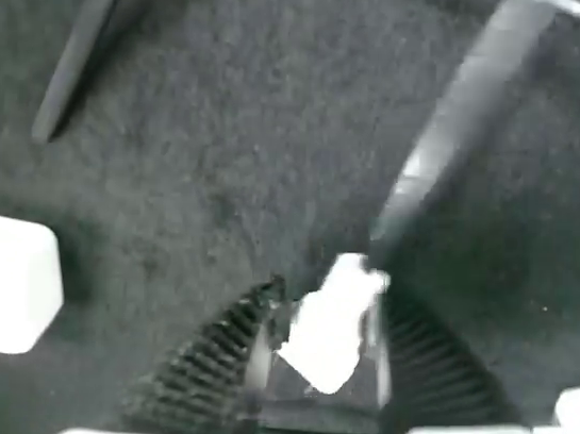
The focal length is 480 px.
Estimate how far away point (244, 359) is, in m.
0.101
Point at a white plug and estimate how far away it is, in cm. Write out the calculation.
Position in the image: (331, 320)
Edge pixels: (298, 305), (361, 331)
Span in pixels = √((361 − 298)² + (331 − 305)²) = 68 px
Actual span ≈ 1.8 cm
Distance from the camera = focal length × actual span ÷ span in pixels = 480 × 1.8 ÷ 68 = 12.7 cm
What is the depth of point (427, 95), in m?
0.110
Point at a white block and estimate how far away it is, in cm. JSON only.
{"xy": [20, 288], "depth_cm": 13.3}
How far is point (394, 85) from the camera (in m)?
0.109
